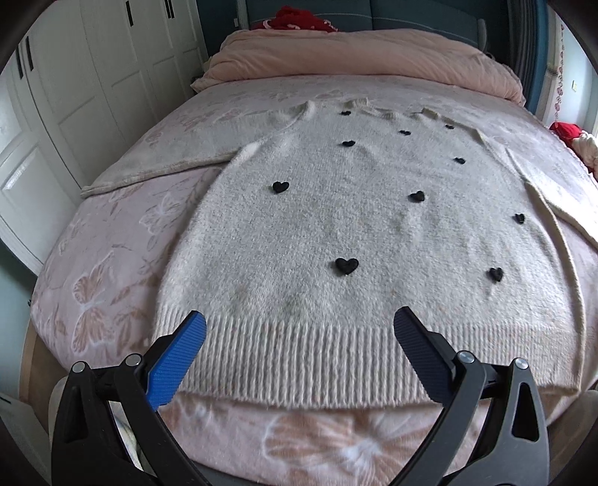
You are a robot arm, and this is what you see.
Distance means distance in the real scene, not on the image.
The straight-line distance between pixel 118,344 and pixel 134,323 is 3.1 cm.
Pixel 118,344 lies at roughly 15.7 cm from the camera.
From the lens, pixel 438,412 is about 10.7 cm away.
Relative to the camera, pixel 308,300 sits at a depth of 16.9 cm.
